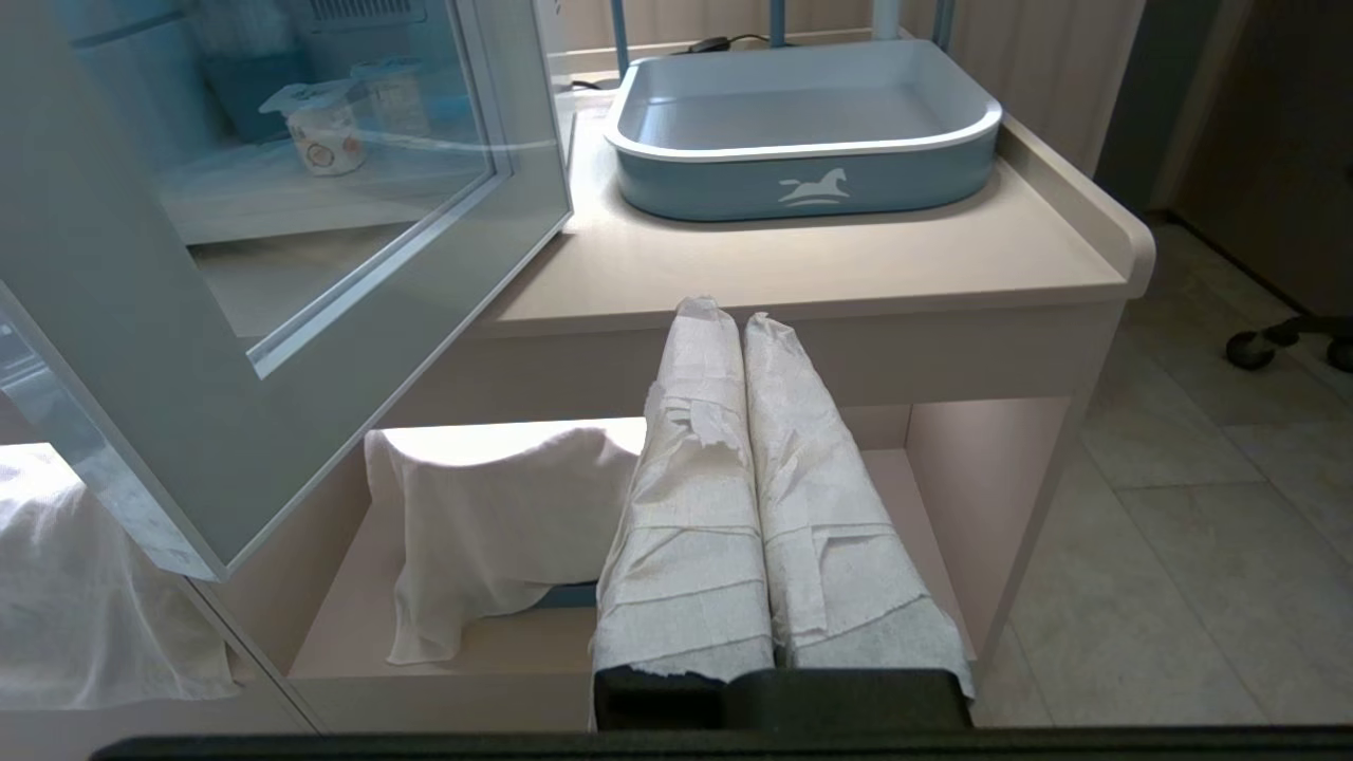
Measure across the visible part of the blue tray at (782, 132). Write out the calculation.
Actual span: about 31.9 cm
Edges: (612, 143), (1001, 118)
Apparent span = sqrt((1001 - 612)^2 + (143 - 118)^2) = 390 px
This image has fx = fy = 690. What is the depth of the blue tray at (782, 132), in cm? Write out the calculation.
Depth = focal length * actual span / apparent span = 690 * 31.9 / 390 = 56.4 cm
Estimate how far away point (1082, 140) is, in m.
1.080
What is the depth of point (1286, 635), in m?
1.209
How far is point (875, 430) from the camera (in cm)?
103.7
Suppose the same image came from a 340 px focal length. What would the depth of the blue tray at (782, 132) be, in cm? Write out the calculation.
Depth = focal length * actual span / apparent span = 340 * 31.9 / 390 = 27.8 cm
